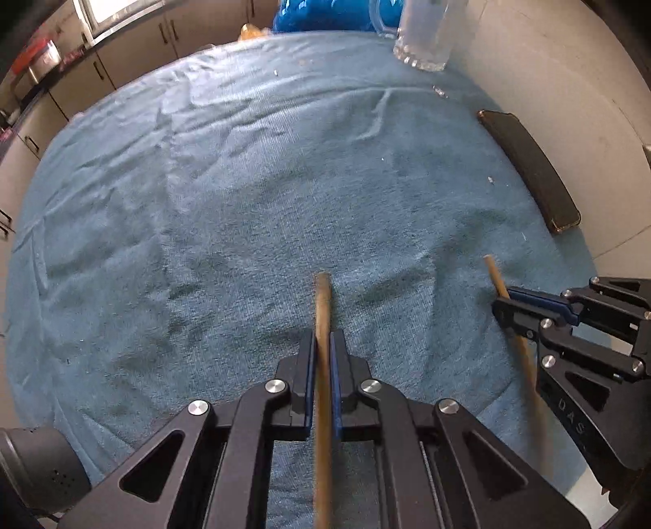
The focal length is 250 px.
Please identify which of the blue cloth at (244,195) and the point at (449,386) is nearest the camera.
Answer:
the point at (449,386)
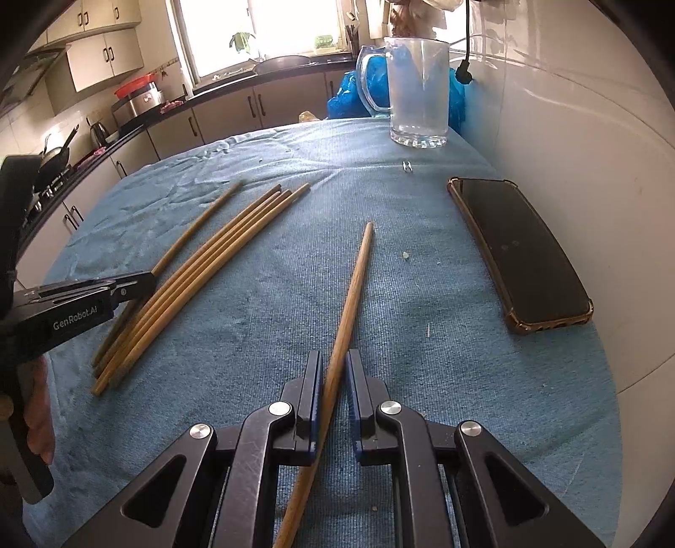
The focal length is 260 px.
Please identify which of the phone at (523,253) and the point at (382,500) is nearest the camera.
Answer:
the point at (382,500)
